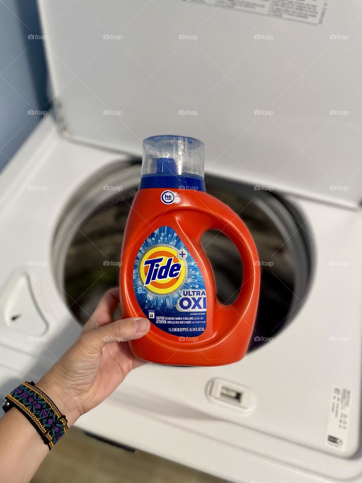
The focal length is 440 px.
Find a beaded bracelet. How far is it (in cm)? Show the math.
Location: (38, 411)
Edges: (15, 388), (62, 436)
Apparent span = √((62 - 15)² + (436 - 388)²) = 67 px
Physical span ≈ 6.2 cm
Distance = focal length × physical span / apparent span = 440 × 6.2 / 67 = 40.7 cm
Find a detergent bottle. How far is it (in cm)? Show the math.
Location: (183, 262)
Edges: (164, 137), (199, 365)
Apparent span = √((199 - 164)² + (365 - 137)²) = 231 px
Physical span ≈ 22.5 cm
Distance = focal length × physical span / apparent span = 440 × 22.5 / 231 = 42.9 cm
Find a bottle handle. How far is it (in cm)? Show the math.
Location: (246, 253)
Edges: (214, 198), (250, 334)
Apparent span = √((250 - 214)² + (334 - 198)²) = 141 px
Physical span ≈ 13.9 cm
Distance = focal length × physical span / apparent span = 440 × 13.9 / 141 = 43.4 cm
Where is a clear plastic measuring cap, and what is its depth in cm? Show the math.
Location: (172, 156)
Edges: (143, 154), (203, 157)
Apparent span = √((203 - 143)² + (157 - 154)²) = 60 px
Physical span ≈ 6.3 cm
Distance = focal length × physical span / apparent span = 440 × 6.3 / 60 = 46.2 cm
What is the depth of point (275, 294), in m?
0.601
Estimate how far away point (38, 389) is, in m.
0.412
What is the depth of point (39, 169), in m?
0.556
